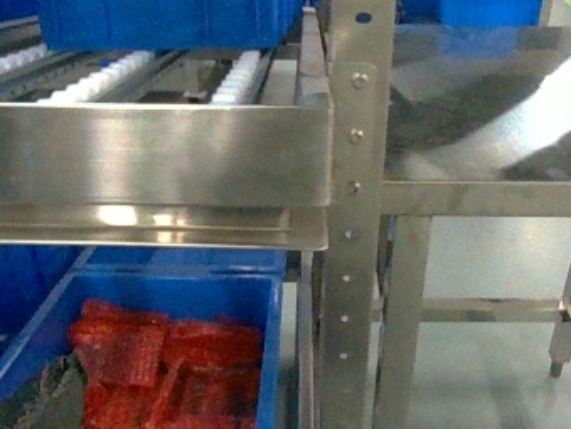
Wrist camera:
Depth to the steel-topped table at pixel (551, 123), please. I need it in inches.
Around 31.3 inches
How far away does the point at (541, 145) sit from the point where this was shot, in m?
Around 0.738 meters
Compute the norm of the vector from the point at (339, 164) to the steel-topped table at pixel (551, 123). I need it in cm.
Around 34.2 centimeters
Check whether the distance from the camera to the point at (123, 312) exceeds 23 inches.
Yes
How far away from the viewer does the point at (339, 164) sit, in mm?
Around 593 millimeters
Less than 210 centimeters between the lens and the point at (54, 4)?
Yes
